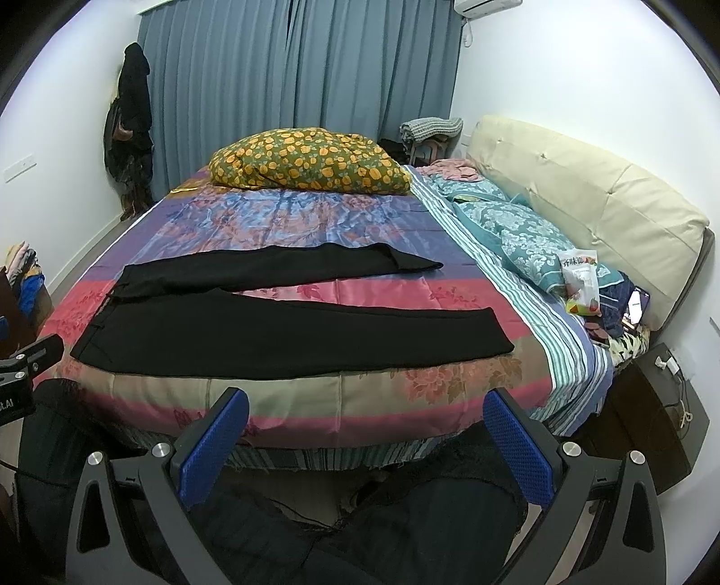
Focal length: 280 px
From where the picture was taken, the point at x=407, y=118 is about 2254 mm away.
Of the snack bag at x=581, y=278 and the point at x=317, y=223, the one with the larger depth is the point at x=317, y=223.
Of the point at x=474, y=85 and the point at x=303, y=408, the more distant from the viewpoint is the point at x=474, y=85.
Between the point at x=173, y=267 and the point at x=219, y=367, the nearer to the camera turns out to be the point at x=219, y=367.
